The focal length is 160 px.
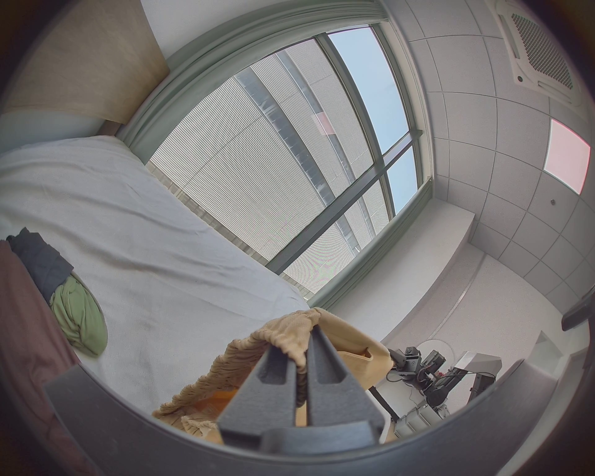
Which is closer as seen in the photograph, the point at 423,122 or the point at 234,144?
the point at 234,144

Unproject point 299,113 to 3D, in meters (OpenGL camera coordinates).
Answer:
(0.020, 0.977, -1.069)

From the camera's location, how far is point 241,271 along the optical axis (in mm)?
902

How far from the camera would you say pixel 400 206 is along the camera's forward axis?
2184mm

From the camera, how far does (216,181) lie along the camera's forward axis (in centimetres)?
103.4

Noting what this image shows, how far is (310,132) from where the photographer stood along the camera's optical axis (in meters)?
1.178

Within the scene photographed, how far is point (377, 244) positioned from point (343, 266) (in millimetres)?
526

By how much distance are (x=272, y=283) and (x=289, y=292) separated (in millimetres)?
253

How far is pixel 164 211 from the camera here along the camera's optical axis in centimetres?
60.6

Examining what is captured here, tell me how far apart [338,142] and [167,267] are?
157.0 centimetres

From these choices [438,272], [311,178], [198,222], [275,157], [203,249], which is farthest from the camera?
[438,272]

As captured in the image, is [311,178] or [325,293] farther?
[325,293]

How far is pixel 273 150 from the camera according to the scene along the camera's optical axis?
112.3cm

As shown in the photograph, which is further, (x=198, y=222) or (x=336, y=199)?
(x=336, y=199)

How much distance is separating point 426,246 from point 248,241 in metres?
2.329

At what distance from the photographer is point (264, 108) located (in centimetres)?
94.2

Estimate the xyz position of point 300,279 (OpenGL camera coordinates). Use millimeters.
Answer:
(39, -457, -1773)

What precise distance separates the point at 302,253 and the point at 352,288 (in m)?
1.014

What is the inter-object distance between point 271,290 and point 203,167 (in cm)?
95.7

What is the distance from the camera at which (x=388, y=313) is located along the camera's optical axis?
1.720 m

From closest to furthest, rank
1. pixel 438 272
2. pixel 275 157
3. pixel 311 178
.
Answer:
1. pixel 275 157
2. pixel 311 178
3. pixel 438 272

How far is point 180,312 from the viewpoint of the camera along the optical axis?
1.144 feet

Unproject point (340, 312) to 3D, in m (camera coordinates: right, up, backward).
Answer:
(0.579, -1.000, -2.019)
